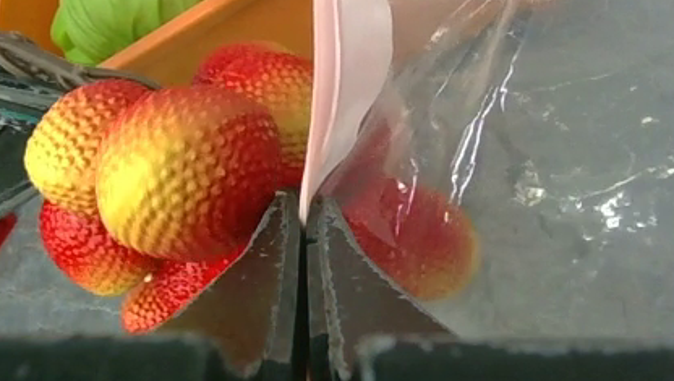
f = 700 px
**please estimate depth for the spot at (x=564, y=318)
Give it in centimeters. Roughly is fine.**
33 centimeters

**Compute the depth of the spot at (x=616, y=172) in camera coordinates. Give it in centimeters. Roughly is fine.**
34 centimeters

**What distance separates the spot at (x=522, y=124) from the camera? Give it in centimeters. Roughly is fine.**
35 centimeters

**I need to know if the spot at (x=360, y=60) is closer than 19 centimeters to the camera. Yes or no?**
yes

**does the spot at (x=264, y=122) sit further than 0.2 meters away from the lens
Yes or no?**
no

